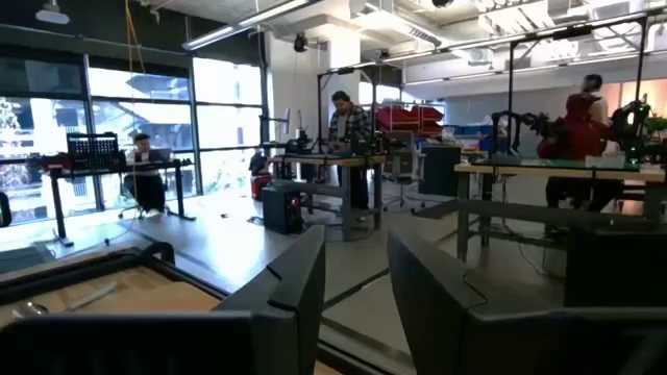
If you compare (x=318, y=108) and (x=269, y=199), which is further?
(x=318, y=108)

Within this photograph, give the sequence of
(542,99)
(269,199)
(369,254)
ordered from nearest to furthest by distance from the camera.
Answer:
(369,254)
(269,199)
(542,99)

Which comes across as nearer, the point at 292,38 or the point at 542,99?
the point at 542,99

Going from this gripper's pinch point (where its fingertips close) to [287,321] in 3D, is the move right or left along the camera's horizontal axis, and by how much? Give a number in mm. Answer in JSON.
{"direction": "left", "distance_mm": 18}

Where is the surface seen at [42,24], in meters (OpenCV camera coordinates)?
(-3.357, -1.896, 3.898)

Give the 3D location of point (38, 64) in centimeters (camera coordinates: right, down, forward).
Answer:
(-342.3, -144.6, 391.4)

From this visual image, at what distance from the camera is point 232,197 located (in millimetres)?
5255

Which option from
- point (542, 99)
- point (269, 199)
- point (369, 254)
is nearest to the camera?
point (369, 254)

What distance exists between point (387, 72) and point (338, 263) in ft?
12.044

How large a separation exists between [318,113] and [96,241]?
11.746 feet

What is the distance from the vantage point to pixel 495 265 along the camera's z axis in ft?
8.879

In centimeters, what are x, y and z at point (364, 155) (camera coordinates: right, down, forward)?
(31.9, -33.2, 346.7)

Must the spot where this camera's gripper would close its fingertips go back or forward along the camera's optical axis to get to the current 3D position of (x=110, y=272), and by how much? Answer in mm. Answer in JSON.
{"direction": "forward", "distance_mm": 631}

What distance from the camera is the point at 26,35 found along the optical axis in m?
3.828

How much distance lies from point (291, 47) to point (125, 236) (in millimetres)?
3703

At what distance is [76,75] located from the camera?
4.140 metres

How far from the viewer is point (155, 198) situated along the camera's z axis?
4.078 meters

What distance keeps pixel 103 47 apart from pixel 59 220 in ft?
7.370

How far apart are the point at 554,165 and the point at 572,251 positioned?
0.523m

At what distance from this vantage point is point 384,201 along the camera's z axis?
468.0 centimetres

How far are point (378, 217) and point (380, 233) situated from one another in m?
0.238

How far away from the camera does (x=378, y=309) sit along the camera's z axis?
7.458 ft

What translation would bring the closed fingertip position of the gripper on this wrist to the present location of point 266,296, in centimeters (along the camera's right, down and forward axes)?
(-2.3, 0.1, -4.7)

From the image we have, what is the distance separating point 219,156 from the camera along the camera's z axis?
17.293 ft

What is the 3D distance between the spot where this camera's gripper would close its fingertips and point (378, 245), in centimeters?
342.7

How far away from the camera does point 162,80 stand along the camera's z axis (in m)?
4.740
